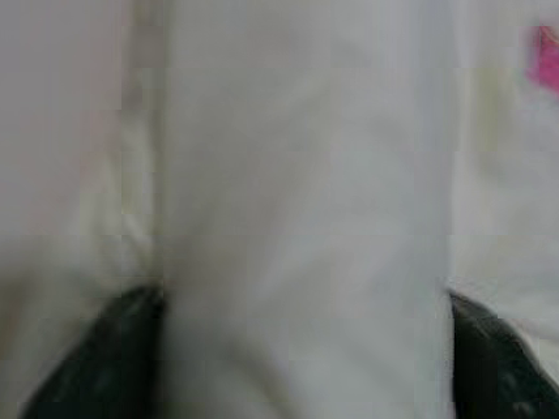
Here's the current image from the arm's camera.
the surface at (543, 333) camera range (centimetres): 11.4
nearer to lens (the surface at (69, 239) / the surface at (408, 380)): surface at (408, 380)
3D dist the surface at (515, 25) to the surface at (69, 239) (centimetres): 11.5
sensor-to-surface at (515, 25) distance (centimetres): 13.3
the surface at (127, 202) z-depth (centimetres): 10.1
estimated 3D distance, the surface at (128, 98) to the surface at (294, 41) (centimetres): 3.5
measured depth of the surface at (128, 98) (centimetres): 10.3
Euclidean the surface at (127, 202)–the surface at (408, 380) (centimetres): 5.9
